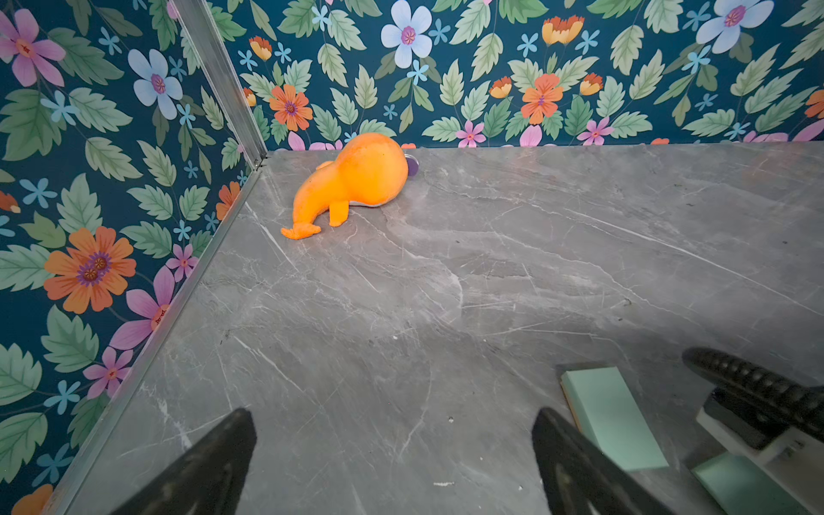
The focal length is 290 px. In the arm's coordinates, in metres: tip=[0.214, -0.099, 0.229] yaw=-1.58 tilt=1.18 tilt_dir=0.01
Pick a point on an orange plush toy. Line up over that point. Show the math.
Orange plush toy: at (365, 177)
Where the gripper would land: (409, 489)
Error right in the picture ≈ -0.058 m
Error up in the picture ≈ 0.351 m
Picture right, in the arm's axes = (cos(yaw), sin(yaw)) = (cos(-1.58), sin(-1.58)) = (-0.009, -1.000)
Picture up, in the arm's axes = (-sin(yaw), cos(yaw)) = (1.000, -0.009)
Move = error right × picture right + error up × picture up = -0.058 × (-0.009, -1.000) + 0.351 × (1.000, -0.009) = (0.352, 0.055) m
Target = tip + move = (0.214, -0.099) + (0.352, 0.055) = (0.566, -0.044) m
Distance to move = √(0.352² + 0.055²) = 0.356 m
Lined up before the move (within 0.02 m)? 0.356 ≥ 0.02, so no
